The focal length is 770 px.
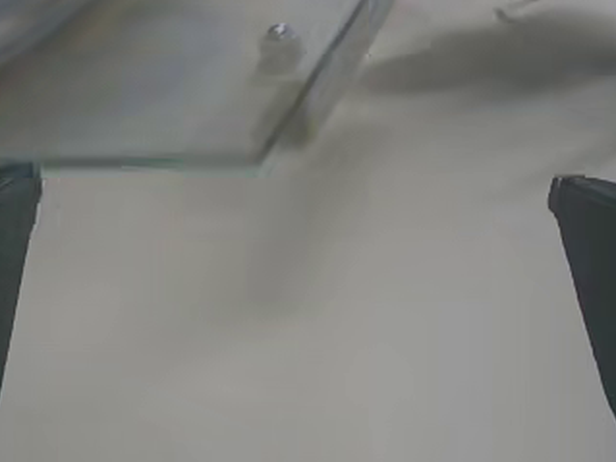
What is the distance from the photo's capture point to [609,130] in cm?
34.1

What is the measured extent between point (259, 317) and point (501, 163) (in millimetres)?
134

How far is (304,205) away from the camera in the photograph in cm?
26.5

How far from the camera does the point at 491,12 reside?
15.73 inches

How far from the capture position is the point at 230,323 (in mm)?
222

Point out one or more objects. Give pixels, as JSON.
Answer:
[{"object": "door", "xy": [186, 43]}]

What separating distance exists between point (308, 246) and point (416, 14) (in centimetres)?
18.3

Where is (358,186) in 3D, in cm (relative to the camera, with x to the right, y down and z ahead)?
(1.8, -1.6, 27.9)

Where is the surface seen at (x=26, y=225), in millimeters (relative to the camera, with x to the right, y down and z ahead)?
(-35, -1, 93)

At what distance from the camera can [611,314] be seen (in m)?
0.09

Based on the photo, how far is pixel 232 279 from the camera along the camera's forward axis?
234mm

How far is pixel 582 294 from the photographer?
3.83 inches

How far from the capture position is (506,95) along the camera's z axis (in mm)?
346
